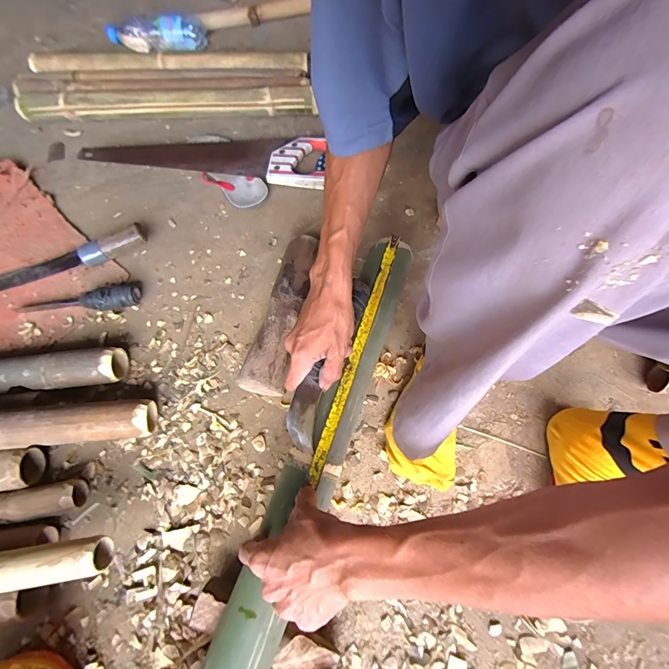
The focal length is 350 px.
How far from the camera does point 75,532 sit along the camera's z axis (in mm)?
457

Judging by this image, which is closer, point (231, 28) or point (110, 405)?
point (110, 405)

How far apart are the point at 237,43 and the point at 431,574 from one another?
106.8 centimetres

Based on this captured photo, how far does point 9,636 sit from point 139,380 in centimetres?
31.7

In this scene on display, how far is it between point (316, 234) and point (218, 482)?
430 millimetres

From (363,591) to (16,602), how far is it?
406 millimetres

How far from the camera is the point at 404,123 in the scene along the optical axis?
0.36 metres

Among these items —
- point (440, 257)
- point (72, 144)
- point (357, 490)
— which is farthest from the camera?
point (72, 144)

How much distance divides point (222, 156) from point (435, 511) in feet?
2.29

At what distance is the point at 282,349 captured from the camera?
0.49 meters

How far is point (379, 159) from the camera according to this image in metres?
0.37

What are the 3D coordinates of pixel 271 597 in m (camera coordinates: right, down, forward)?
(-0.051, 0.213, 0.288)

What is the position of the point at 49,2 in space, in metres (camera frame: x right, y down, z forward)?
(-0.693, -0.807, 0.861)

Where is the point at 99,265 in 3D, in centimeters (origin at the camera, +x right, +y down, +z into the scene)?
(-40.4, -11.9, 61.0)

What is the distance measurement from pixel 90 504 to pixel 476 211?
57.1 centimetres

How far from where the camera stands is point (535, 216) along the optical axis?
4.74 inches

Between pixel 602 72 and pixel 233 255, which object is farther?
pixel 233 255

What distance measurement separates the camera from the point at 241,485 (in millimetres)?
474

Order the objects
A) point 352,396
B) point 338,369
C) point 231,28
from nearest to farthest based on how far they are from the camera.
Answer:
point 338,369 → point 352,396 → point 231,28

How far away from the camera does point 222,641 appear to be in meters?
0.34

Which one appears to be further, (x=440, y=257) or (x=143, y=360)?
(x=143, y=360)

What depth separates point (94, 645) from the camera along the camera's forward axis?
40.8 centimetres

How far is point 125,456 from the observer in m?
0.50
